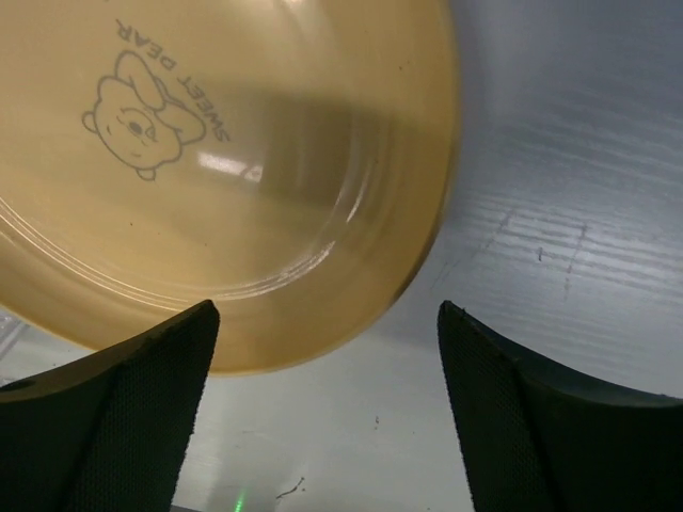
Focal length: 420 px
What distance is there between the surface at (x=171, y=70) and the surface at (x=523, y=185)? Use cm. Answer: Approximately 12.0 cm
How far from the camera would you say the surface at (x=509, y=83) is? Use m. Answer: Approximately 0.124 m
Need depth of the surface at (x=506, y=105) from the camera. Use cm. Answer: Approximately 12.7 cm
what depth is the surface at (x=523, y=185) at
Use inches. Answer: Approximately 5.5 in
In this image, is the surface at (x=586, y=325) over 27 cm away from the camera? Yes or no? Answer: No
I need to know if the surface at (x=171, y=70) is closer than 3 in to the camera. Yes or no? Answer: No
